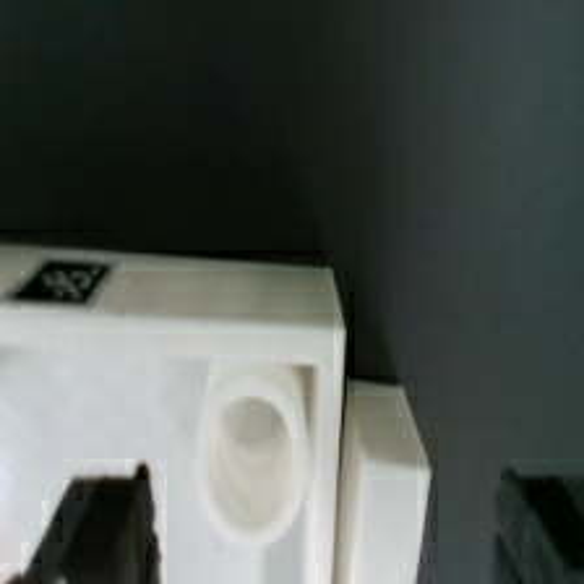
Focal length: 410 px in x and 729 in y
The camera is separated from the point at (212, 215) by 138 mm.
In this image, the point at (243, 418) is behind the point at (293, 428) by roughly 21 mm.
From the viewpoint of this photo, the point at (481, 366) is 152 mm away.
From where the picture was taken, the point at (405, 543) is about 132 mm away.
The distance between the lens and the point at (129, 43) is 127 mm.
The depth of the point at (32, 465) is 148 mm.
